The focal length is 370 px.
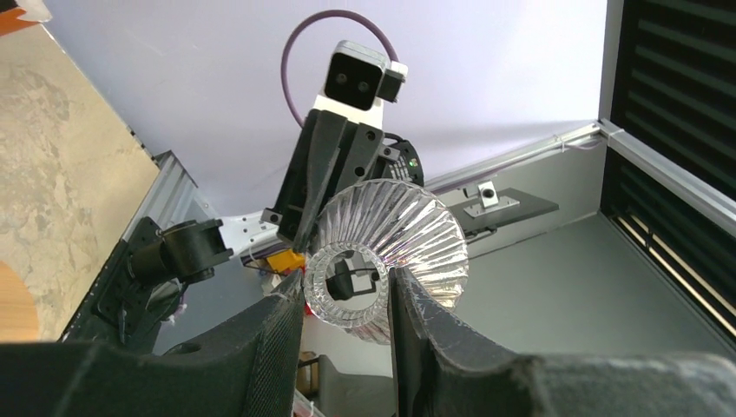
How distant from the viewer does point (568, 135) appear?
87.4 cm

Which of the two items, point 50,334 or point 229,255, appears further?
point 229,255

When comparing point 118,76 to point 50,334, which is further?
point 118,76

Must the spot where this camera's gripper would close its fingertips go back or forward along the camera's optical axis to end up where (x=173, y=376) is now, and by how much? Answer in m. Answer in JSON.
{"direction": "back", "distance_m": 0.104}

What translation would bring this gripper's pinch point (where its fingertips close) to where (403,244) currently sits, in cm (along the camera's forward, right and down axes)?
(2.9, 2.2, -1.0)

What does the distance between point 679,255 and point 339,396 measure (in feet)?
8.737

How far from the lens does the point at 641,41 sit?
7.381ft

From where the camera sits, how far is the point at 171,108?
718mm

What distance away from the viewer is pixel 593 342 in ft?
8.824

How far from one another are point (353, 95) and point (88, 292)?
0.455 m

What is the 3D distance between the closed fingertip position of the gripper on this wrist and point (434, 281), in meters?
0.050

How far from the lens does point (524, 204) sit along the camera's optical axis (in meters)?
0.857

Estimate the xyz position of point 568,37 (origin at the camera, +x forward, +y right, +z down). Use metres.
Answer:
(0.745, 0.392, -0.351)

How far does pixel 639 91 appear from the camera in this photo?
2441 mm

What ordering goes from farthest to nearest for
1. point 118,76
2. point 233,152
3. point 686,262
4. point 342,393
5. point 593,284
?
point 593,284 → point 686,262 → point 342,393 → point 233,152 → point 118,76

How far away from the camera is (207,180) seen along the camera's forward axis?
821 millimetres

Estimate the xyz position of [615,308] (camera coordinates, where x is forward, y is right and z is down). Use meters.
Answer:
(2.828, 1.854, 0.739)

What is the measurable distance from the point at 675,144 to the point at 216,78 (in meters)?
2.687

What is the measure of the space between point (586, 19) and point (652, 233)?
2.963 m

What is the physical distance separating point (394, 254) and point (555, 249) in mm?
3599

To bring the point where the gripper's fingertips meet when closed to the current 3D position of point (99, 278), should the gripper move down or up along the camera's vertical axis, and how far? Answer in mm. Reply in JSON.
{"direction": "down", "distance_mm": 66}

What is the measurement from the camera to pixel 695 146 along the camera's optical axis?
217.1 cm

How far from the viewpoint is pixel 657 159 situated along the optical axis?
0.728m

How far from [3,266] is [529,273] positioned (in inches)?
135.70

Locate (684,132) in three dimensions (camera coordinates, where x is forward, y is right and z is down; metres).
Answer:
(2.227, 1.877, -0.480)

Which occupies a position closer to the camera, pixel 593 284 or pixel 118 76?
pixel 118 76

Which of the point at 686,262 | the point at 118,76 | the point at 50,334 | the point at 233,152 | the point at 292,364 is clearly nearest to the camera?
the point at 292,364
